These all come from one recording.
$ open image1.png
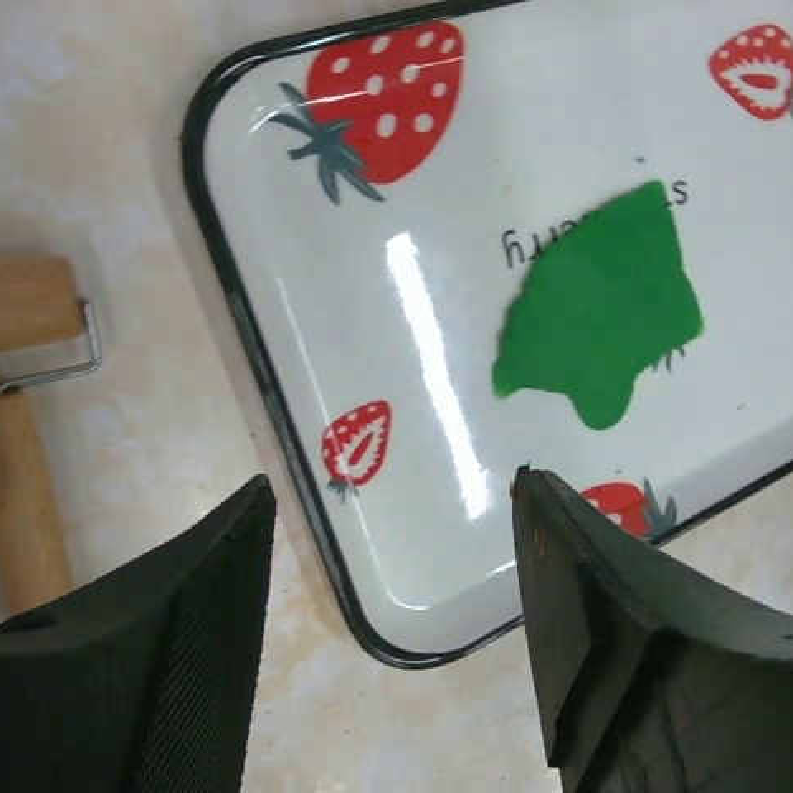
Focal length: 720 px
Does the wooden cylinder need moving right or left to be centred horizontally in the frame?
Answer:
right
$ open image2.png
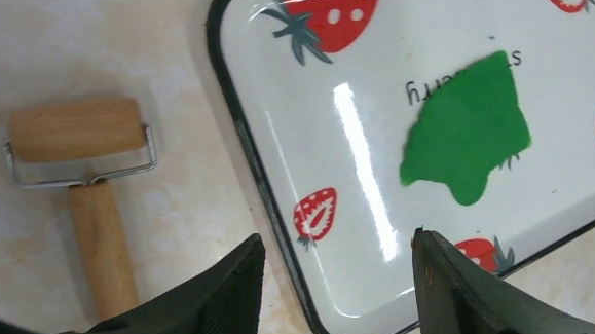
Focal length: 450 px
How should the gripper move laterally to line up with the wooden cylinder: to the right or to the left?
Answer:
left
